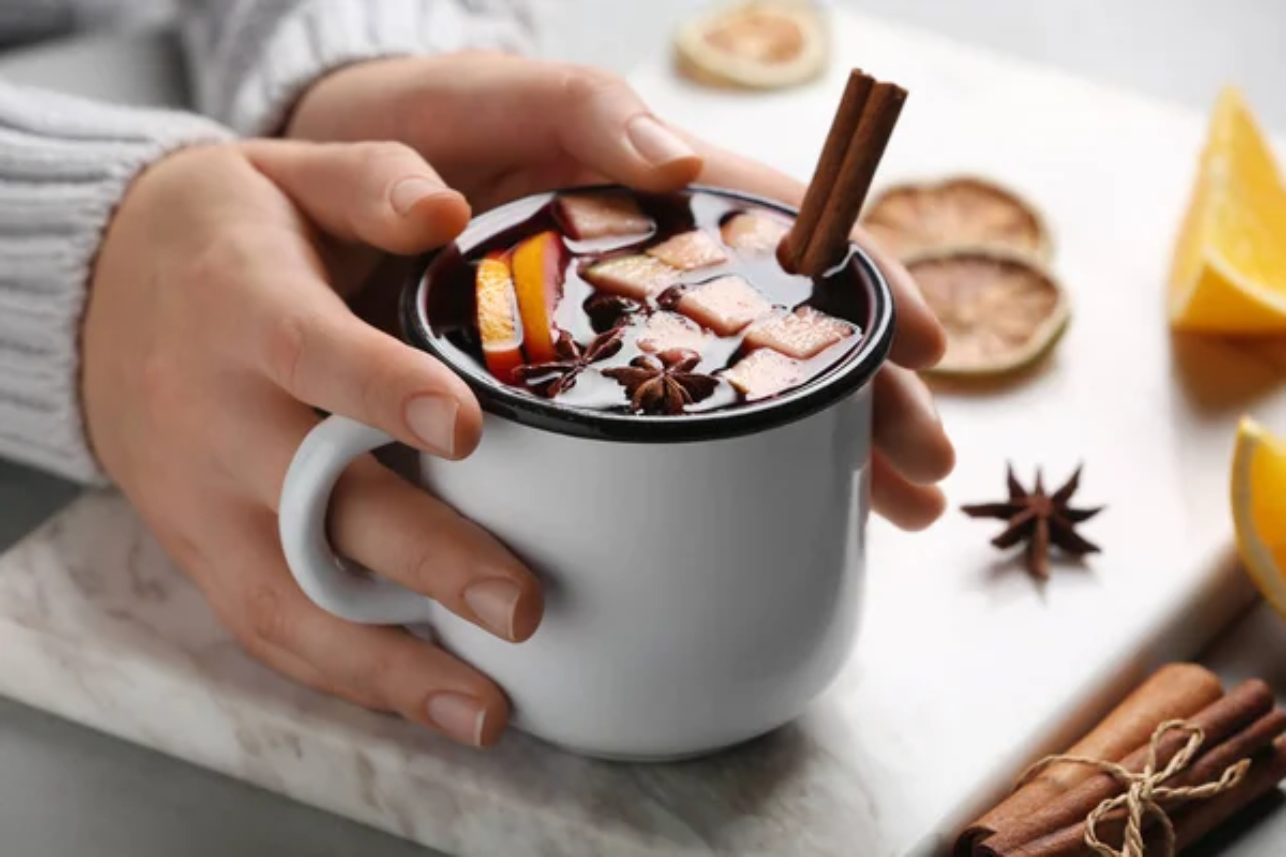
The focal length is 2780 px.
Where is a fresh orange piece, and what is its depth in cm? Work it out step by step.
Position in the image: (539, 290)
Endpoints: (536, 361), (543, 232)
Size in pixels = √((543 − 536)² + (361 − 232)²) = 129 px
True size ≈ 2.3 cm
Depth = focal length × true size / size in pixels = 2780 × 2.3 / 129 = 49.6 cm
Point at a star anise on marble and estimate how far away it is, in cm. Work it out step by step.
Position in the image: (1038, 521)
Endpoints: (961, 506), (1098, 547)
Size in pixels = √((1098 − 961)² + (547 − 506)²) = 143 px
True size ≈ 2.9 cm
Depth = focal length × true size / size in pixels = 2780 × 2.9 / 143 = 56.4 cm
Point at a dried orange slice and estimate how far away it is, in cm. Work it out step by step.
Position in the image: (956, 217)
Endpoints: (866, 213), (1044, 223)
Size in pixels = √((1044 − 866)² + (223 − 213)²) = 178 px
True size ≈ 4.3 cm
Depth = focal length × true size / size in pixels = 2780 × 4.3 / 178 = 67.2 cm
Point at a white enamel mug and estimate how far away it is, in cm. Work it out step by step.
Position in the image: (637, 545)
Endpoints: (281, 536), (860, 553)
Size in pixels = √((860 − 281)² + (553 − 536)²) = 579 px
True size ≈ 10.0 cm
Depth = focal length × true size / size in pixels = 2780 × 10.0 / 579 = 48.0 cm
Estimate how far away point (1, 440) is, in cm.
59.9
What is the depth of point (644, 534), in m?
0.47
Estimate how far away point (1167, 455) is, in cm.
60.0
